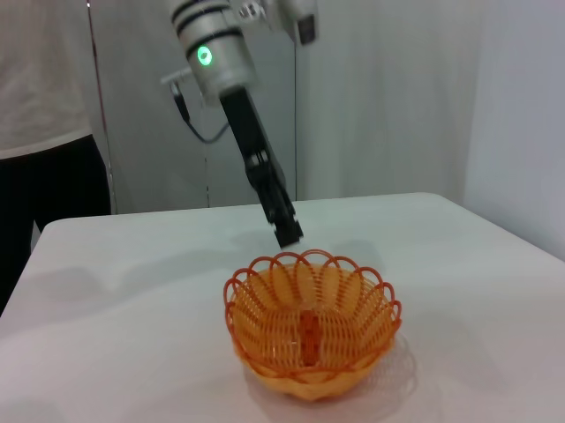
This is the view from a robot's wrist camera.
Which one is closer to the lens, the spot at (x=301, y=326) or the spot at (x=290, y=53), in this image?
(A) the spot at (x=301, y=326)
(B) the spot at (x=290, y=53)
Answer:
A
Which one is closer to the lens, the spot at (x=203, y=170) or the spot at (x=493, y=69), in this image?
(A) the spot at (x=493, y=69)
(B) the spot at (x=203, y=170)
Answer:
A
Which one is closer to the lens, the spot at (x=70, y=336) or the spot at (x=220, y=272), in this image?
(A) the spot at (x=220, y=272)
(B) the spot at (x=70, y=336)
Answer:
B
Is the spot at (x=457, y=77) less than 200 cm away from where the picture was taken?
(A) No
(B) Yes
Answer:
B
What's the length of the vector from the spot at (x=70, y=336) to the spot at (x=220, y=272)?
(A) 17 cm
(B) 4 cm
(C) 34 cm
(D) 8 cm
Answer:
A
